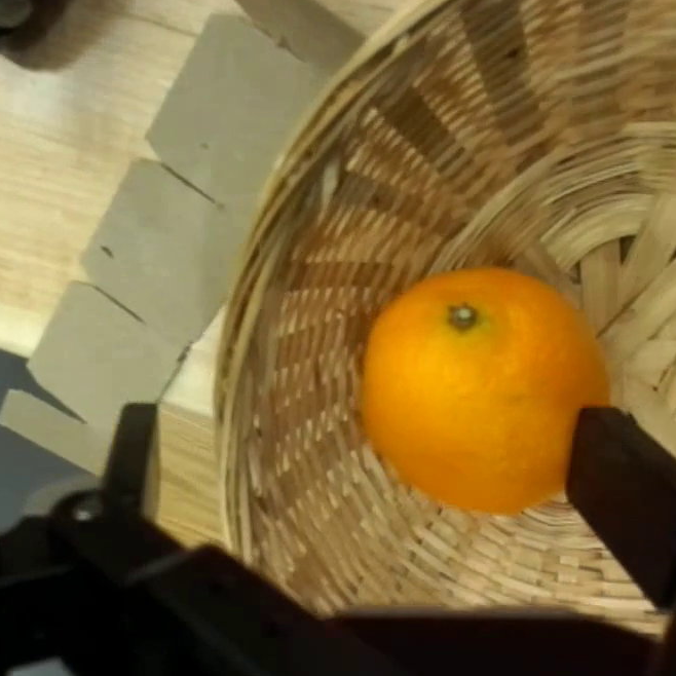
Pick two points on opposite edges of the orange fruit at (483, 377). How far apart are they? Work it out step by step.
Physical span ≈ 5.6 cm
Edge pixels: (422, 490), (536, 280)
Apparent span = sqrt((536 - 422)^2 + (490 - 280)^2) = 239 px
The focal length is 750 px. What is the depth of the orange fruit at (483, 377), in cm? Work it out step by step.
Distance = focal length * physical span / apparent span = 750 * 5.6 / 239 = 17.6 cm
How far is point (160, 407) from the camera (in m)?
0.254
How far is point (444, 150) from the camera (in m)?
0.168
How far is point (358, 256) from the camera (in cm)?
18.0
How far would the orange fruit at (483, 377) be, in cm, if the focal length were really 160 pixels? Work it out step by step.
Distance = focal length * physical span / apparent span = 160 * 5.6 / 239 = 3.7 cm
